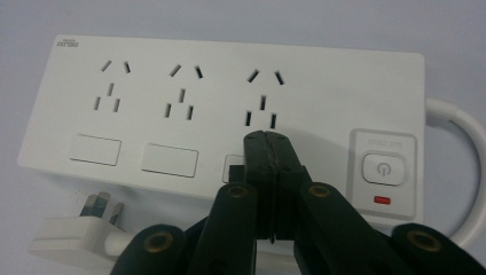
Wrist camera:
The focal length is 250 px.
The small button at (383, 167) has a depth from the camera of 11.1 centimetres.
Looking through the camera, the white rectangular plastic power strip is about 13.7 centimetres away.
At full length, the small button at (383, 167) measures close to 1.8 centimetres.
